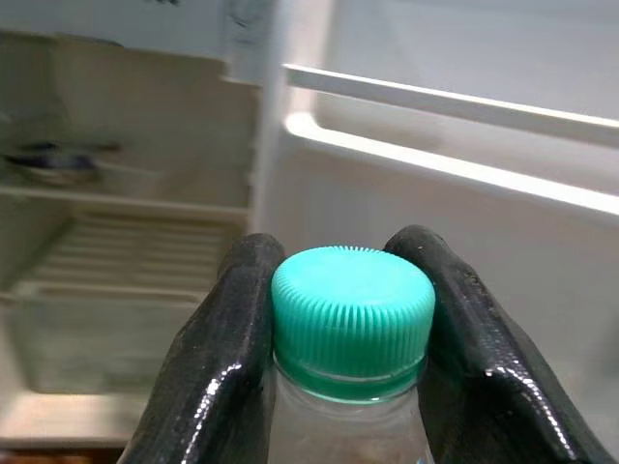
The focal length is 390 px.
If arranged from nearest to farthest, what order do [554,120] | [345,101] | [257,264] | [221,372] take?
[221,372] < [257,264] < [554,120] < [345,101]

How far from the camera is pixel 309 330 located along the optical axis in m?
0.063

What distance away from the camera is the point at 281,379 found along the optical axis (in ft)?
0.231

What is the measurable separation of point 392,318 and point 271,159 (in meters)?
0.285

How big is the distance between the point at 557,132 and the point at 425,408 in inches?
9.85

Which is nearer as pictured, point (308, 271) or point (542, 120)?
point (308, 271)

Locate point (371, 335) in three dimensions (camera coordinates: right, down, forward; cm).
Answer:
(1.0, 1.7, 6.1)

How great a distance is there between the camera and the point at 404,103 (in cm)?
29.3

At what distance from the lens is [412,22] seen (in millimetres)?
311

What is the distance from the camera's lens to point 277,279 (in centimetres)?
7.2

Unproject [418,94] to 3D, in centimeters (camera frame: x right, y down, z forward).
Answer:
(8.2, -10.0, 28.6)

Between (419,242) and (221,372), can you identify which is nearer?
(221,372)

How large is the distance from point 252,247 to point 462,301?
1.68 inches

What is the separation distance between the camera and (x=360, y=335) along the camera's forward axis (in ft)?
0.199

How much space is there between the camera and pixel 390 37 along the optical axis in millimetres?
320

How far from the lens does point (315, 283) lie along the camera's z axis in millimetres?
69

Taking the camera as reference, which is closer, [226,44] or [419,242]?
[419,242]

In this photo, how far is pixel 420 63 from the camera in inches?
12.50

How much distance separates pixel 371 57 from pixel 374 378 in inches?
12.59

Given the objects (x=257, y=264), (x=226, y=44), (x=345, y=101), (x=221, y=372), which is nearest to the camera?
(x=221, y=372)

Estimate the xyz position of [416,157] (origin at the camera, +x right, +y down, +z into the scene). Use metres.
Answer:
(0.086, -0.057, 0.305)

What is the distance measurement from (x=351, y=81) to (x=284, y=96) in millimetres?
55

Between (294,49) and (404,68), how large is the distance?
9.4 cm
